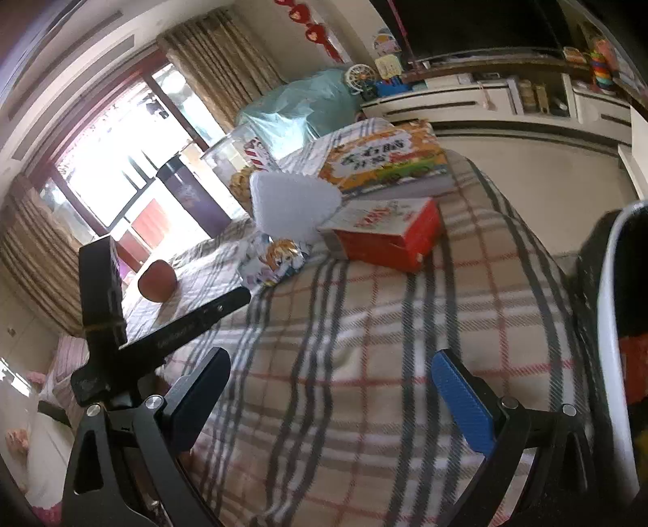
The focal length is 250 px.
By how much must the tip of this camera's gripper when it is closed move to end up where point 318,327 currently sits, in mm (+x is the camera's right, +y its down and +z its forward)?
(-8, -2, 48)

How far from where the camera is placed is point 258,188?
0.213m

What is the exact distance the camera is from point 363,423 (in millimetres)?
120

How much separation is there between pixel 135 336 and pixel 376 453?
0.544 metres

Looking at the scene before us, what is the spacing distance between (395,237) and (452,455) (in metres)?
0.124

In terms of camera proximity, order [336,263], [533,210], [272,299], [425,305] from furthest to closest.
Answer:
[533,210]
[272,299]
[336,263]
[425,305]

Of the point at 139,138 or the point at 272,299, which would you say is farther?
the point at 139,138

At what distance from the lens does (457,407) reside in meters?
0.077

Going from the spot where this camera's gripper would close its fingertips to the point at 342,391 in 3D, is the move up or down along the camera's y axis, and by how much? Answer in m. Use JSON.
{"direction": "down", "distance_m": 0.030}

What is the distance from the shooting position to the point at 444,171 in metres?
0.184

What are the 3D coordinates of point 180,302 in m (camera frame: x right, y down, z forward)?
(-0.237, 0.038, 0.349)

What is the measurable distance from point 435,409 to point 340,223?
0.142 metres

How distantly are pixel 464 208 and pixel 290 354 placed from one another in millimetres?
173

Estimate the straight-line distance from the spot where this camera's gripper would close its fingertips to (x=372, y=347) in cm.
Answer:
2.7

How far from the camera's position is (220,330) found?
248mm

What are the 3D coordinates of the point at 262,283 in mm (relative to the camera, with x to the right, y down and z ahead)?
(-62, 4, 227)

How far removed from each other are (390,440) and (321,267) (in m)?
0.144

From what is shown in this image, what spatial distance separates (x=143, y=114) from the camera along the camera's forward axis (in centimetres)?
188.4

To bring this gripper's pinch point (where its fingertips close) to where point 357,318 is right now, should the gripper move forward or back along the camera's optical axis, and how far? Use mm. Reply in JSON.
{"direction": "forward", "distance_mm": 30}

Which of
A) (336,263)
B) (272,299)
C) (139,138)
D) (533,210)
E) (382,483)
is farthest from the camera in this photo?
(139,138)

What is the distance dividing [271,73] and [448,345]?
2.931 meters

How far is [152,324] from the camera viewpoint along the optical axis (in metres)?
0.385

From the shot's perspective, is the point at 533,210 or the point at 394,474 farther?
the point at 533,210

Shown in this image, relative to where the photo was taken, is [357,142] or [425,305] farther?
[357,142]

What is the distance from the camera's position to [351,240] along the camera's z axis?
0.179m

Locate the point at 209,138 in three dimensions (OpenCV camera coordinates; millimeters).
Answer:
(-1215, -1436, 2040)

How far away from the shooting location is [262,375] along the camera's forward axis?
17.5cm
